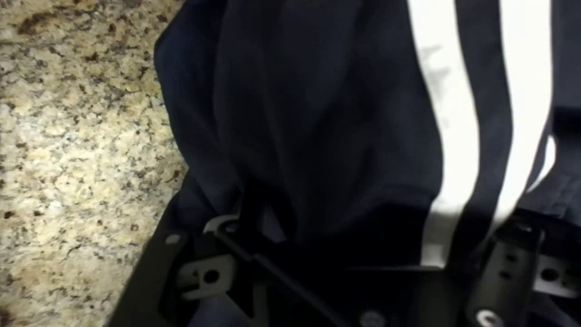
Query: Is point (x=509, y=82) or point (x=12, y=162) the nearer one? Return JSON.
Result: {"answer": "point (x=509, y=82)"}
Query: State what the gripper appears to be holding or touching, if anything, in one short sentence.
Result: The gripper appears to be touching a piece of dark cloth with white stripes.
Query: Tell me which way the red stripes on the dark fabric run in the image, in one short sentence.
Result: The stripes on the dark fabric are white, not red, and they run roughly up and down the image.
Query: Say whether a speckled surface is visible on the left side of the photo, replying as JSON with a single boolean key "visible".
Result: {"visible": true}
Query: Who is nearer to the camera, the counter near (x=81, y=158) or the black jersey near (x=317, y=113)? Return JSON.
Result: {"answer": "black jersey"}
